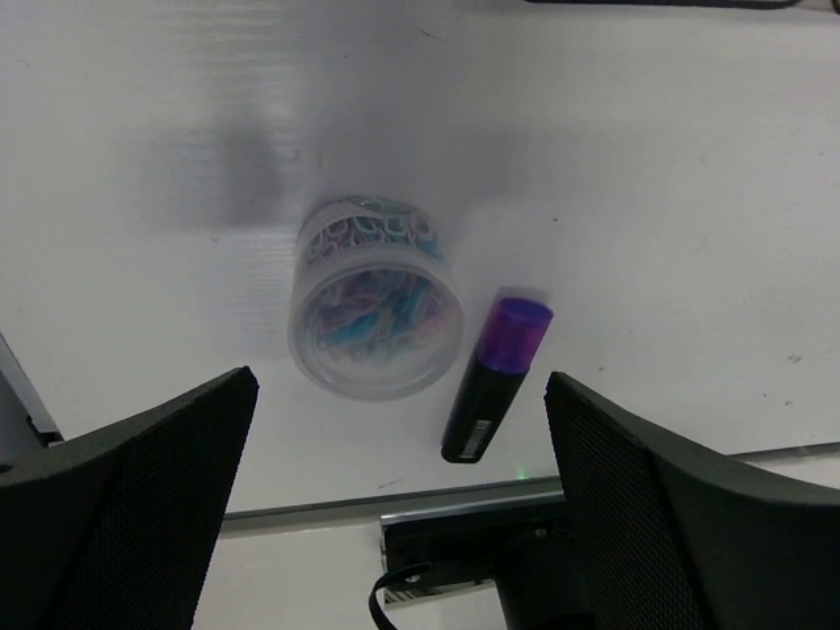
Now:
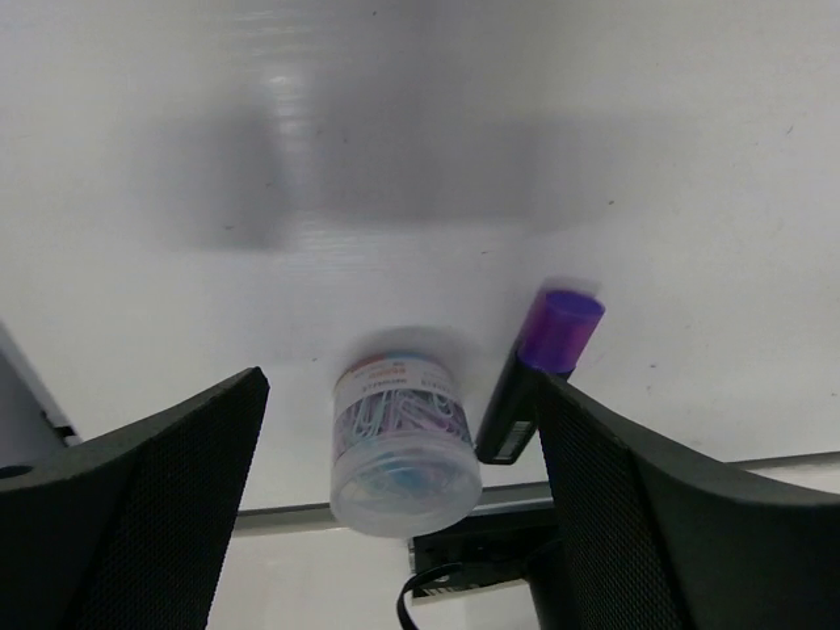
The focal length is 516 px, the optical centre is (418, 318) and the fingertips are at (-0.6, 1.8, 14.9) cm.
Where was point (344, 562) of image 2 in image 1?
[319, 563]
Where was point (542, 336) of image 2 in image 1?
[499, 340]
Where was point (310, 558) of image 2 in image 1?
[287, 560]
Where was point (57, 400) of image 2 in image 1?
[43, 405]
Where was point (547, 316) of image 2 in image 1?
[503, 322]
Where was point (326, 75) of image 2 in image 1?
[309, 97]
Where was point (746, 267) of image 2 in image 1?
[679, 278]
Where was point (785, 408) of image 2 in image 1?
[728, 411]
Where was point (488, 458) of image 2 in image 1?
[454, 457]
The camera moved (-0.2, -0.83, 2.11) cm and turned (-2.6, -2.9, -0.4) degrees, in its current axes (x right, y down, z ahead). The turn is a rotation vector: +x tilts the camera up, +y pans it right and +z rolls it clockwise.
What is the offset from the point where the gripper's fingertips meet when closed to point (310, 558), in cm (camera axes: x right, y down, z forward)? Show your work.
In image 1: (287, 560)
Lens distortion: small
With the camera's turn undone = (287, 560) rotated by (2.6, 2.9, 0.4) degrees = (315, 529)
Parallax in y = 529 − 558 = -29 px
Pixels from centre = 529 − 318 = 211 px
Depth = (focal length × move down − pixels from centre × move ahead) / parallax = (516 × (-0.83) − 211 × 2.11) / (-29) = (-428.28 − 445.21) / (-29) = -873.49 / (-29) = 30.1 cm
Right of the camera ≈ -6.3 cm
Down from the camera ≈ 14.2 cm
Offset = (right, down, depth) − fingertips = (-6.3, 14.2, 30.1) − (-0.6, 1.8, 14.9) = (-5.7, 12.4, 15.2) cm
Between the fingers? no
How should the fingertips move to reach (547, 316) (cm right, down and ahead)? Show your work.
In image 1: (503, 322)
Lens distortion: small
With the camera's turn undone = (503, 322) rotated by (2.6, 2.9, 0.4) degrees = (530, 299)
Parallax in x = 530 − 547 = -17 px
Pixels from centre = 530 − 418 = 112 px
Depth = (focal length × move right − pixels from centre × move ahead) / parallax = (516 × (-0.2) − 112 × 2.11) / (-17) = (-103.2 − 236.32) / (-17) = -339.52 / (-17) = 20.0 cm
Right of the camera = (x − centre x) × depth / focal length = (547 − 418) × 20.0 / 516 = 5.0 cm
Down from the camera = (y − centre y) × depth / focal length = (316 − 318) × 20.0 / 516 = -0.1 cm
Offset = (right, down, depth) − fingertips = (5.0, -0.1, 20.0) − (-0.6, 1.8, 14.9) = (5.6, -1.9, 5.1) cm
Between the fingers? no
